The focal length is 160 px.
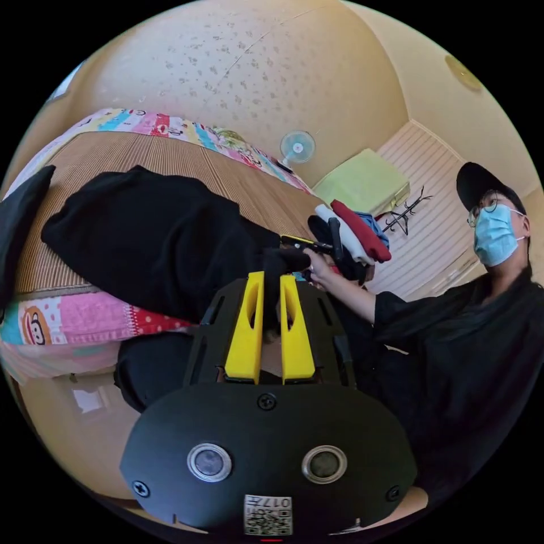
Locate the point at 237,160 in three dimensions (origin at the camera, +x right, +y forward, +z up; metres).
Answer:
(-0.232, 0.845, 0.738)

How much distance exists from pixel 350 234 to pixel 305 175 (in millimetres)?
1927

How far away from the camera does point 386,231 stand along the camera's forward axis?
2120mm

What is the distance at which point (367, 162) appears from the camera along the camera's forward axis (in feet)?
6.131

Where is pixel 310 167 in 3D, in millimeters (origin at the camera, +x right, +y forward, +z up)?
(532, 1972, 1587)

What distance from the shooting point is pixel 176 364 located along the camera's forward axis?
0.191 meters

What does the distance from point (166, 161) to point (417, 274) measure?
123.54 inches

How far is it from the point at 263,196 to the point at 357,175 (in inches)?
87.34

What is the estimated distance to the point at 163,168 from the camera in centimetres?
37.1

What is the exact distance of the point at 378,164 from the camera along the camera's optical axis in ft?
5.841

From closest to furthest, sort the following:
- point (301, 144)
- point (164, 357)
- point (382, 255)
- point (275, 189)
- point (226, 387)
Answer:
point (226, 387) < point (164, 357) < point (382, 255) < point (275, 189) < point (301, 144)

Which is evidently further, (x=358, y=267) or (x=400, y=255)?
(x=400, y=255)

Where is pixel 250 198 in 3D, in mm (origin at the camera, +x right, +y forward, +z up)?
(-93, 583, 311)

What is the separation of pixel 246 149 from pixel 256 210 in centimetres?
100.2

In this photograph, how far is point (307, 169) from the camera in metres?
1.985

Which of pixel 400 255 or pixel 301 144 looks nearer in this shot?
pixel 301 144

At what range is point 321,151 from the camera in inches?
69.58

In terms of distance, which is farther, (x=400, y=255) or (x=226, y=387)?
(x=400, y=255)

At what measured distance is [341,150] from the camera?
1830 mm

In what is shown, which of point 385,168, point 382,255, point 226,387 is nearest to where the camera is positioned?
point 226,387

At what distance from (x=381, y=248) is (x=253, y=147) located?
1.649m

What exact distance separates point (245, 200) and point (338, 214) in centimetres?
49.6

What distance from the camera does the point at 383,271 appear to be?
2.335 metres
